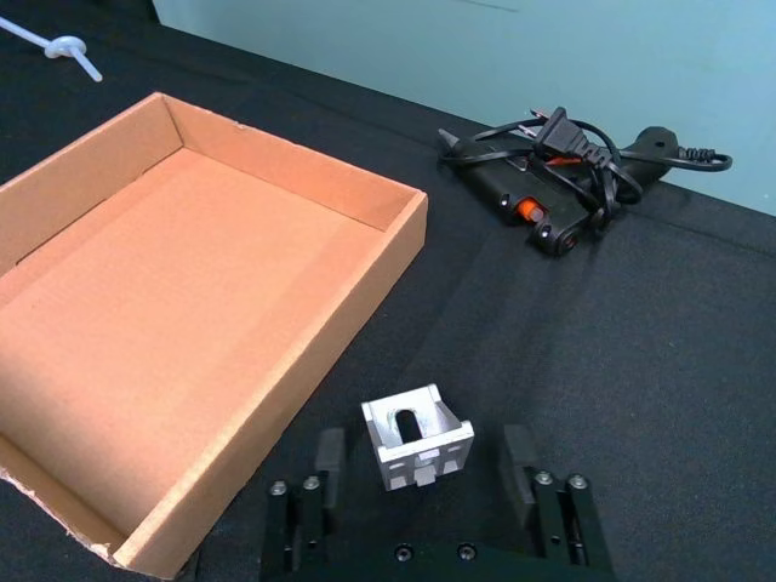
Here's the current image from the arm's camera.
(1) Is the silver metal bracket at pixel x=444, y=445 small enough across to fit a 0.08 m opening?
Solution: yes
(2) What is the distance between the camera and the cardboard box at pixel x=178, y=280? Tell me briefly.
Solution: Depth: 0.264 m.
